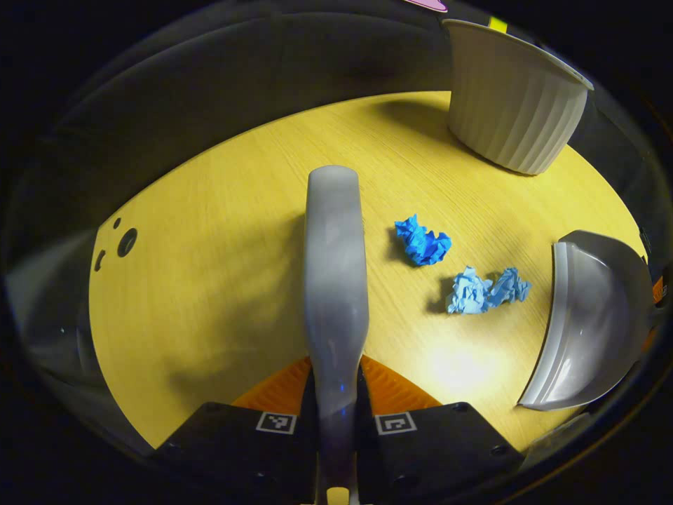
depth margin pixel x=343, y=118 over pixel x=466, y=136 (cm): 5.3
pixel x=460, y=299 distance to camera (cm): 14.9
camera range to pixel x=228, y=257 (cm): 19.4
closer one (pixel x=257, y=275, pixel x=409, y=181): pixel x=257, y=275
